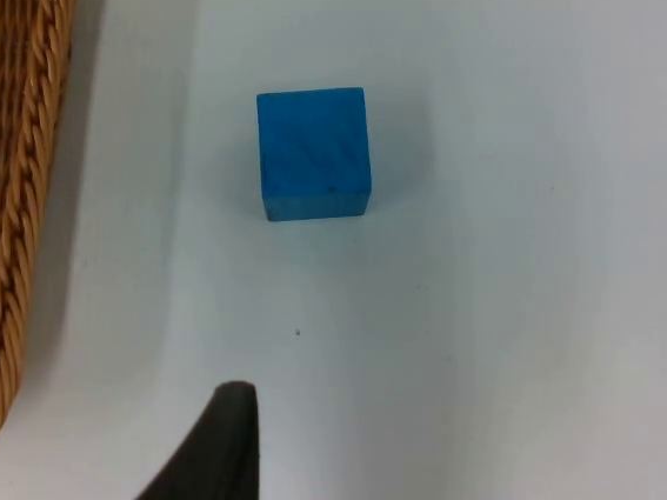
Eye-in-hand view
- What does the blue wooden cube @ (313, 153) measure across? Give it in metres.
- Around 0.048 m, I'd say.
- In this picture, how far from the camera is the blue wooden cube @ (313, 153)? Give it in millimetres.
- 320 mm, roughly.
